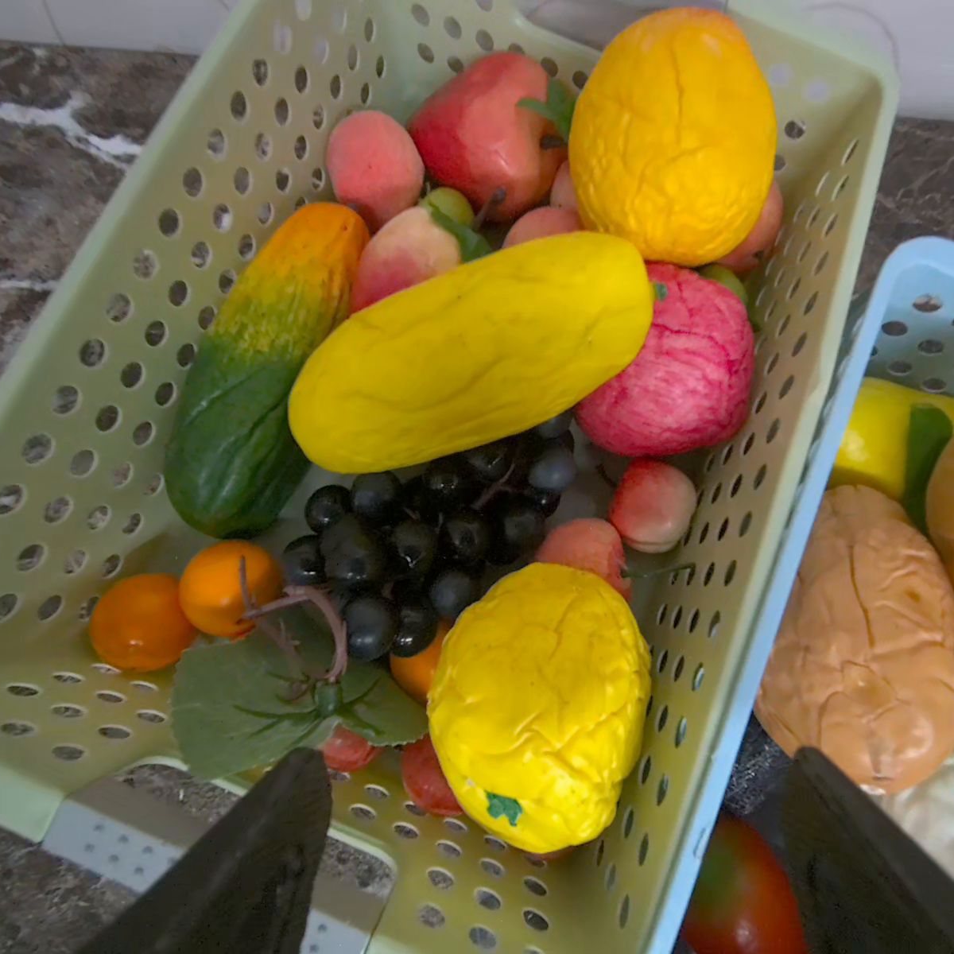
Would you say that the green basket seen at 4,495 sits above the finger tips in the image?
yes
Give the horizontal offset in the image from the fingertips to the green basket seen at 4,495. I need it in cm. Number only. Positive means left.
+15.6
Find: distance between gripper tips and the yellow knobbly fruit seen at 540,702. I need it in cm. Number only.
4.2
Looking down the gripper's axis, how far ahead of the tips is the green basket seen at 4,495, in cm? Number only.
7.5
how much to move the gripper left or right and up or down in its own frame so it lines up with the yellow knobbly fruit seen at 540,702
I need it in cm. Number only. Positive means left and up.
(+0.2, -2.1)
